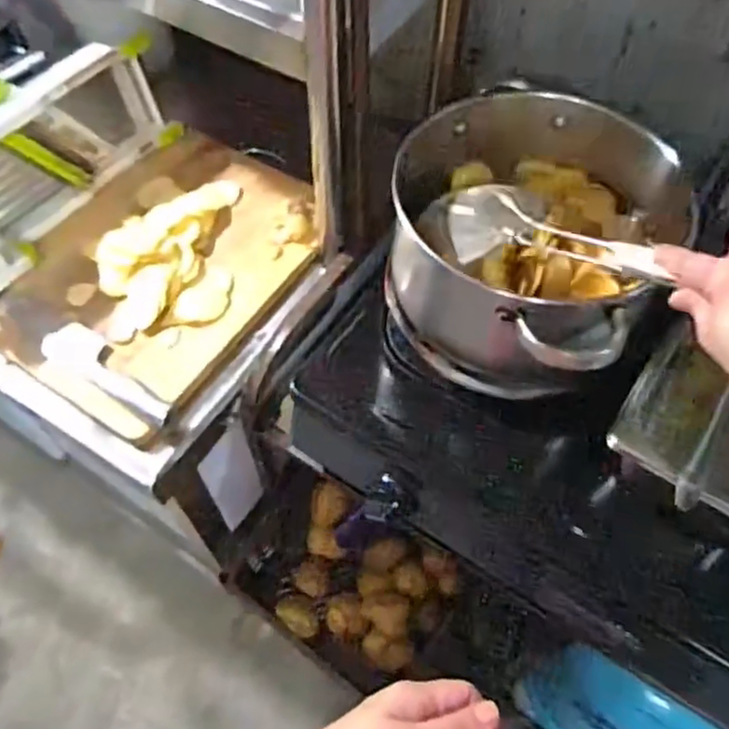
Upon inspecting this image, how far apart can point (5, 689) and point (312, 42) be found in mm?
1244

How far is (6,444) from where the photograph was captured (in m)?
1.413

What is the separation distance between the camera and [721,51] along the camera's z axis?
684 mm

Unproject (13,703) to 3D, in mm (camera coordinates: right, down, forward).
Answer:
(-643, 620, 1196)

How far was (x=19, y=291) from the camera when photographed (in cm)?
76.2

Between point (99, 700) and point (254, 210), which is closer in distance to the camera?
point (254, 210)

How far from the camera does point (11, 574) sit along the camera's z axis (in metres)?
1.379

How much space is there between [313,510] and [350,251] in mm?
413

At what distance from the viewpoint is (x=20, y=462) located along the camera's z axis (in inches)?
54.55

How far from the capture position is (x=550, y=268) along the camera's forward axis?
601 mm

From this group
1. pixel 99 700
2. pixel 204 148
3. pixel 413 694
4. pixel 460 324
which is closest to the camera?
pixel 413 694

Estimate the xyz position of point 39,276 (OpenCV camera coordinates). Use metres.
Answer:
(-0.388, -0.105, 0.780)

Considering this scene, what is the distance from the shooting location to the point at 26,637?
1267mm

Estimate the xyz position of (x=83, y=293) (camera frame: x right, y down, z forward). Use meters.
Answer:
(-0.332, -0.084, 0.772)

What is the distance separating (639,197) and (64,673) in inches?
51.05

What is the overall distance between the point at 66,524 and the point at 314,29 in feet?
3.732

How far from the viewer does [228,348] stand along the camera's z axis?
0.729 metres

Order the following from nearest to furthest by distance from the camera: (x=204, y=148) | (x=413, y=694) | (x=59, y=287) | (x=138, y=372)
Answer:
(x=413, y=694), (x=138, y=372), (x=59, y=287), (x=204, y=148)

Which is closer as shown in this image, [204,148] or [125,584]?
[204,148]

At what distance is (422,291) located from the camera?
0.614 m

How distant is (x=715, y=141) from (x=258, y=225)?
21.29 inches

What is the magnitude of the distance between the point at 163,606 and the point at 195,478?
30.41 inches

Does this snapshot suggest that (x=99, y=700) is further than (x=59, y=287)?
Yes
